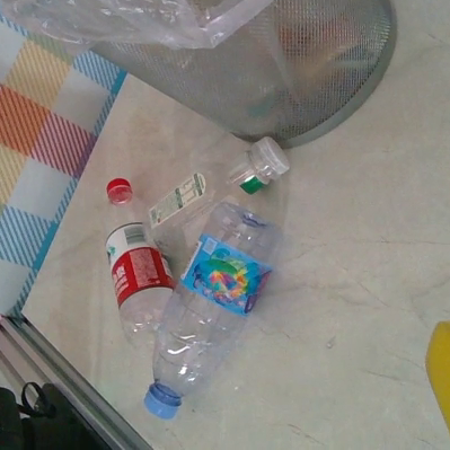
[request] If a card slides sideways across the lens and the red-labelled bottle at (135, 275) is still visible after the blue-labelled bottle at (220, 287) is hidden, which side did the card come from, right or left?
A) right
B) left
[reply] A)
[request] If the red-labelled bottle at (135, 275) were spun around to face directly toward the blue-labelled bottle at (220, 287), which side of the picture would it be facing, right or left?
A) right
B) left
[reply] A)
